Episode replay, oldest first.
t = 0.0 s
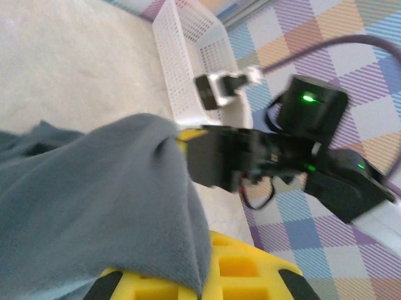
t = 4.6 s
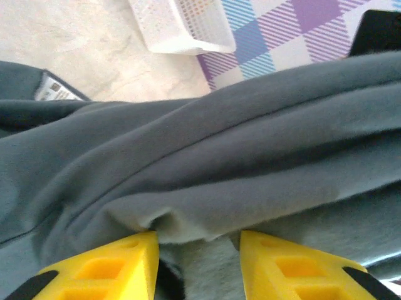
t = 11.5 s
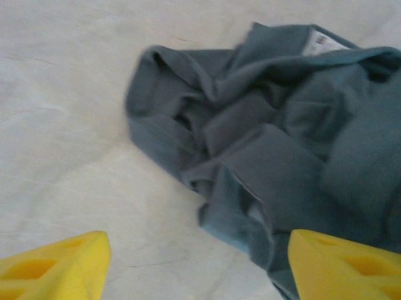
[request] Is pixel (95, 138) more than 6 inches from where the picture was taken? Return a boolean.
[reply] True
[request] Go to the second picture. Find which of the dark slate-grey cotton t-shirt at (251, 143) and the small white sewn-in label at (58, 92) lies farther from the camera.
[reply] The small white sewn-in label.
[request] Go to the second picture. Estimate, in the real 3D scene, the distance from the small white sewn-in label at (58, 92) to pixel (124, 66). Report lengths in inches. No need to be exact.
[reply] roughly 7 inches
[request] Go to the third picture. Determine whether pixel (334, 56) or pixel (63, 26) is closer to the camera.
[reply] Pixel (334, 56), by the look of it.
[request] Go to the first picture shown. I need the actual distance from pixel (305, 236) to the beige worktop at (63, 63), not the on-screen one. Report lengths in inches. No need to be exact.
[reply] Roughly 29 inches in a straight line.
